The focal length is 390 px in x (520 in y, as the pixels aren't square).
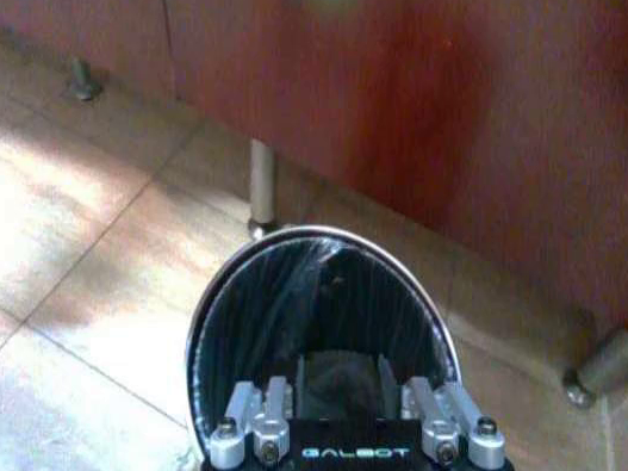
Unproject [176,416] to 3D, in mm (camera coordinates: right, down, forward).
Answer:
(-255, 253, 716)

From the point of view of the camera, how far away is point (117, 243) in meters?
0.906

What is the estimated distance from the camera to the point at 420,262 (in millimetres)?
974

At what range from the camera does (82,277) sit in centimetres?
84.8

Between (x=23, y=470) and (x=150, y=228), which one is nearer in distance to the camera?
(x=23, y=470)

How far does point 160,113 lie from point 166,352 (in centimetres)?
61.5

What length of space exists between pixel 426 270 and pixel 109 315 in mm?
724

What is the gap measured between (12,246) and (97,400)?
371 mm

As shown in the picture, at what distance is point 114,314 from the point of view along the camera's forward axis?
81.2 cm

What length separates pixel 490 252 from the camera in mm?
579

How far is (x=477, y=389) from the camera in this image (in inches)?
31.90

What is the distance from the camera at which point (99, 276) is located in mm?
856

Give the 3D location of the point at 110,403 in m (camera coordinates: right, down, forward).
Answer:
(-0.377, 0.233, 0.714)

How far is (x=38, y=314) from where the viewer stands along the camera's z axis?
79.0 centimetres

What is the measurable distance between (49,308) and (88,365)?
0.143 metres

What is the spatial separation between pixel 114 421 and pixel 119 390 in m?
0.045

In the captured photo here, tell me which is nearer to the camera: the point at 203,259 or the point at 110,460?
the point at 110,460

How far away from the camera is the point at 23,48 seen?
1.250m

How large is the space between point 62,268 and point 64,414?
265 millimetres

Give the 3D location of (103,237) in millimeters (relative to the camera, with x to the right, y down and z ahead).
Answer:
(-492, 5, 912)

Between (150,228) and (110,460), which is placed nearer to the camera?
(110,460)
